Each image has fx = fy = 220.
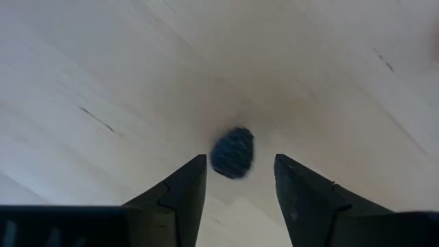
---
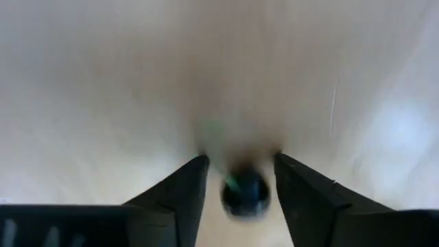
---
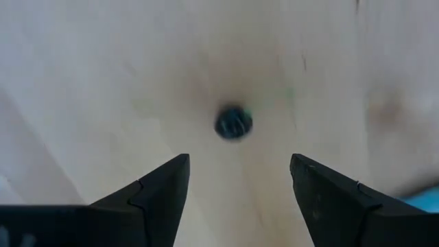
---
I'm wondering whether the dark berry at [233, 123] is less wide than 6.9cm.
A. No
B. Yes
B
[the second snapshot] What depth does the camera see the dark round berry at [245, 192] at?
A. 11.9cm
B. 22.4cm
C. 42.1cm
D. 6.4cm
A
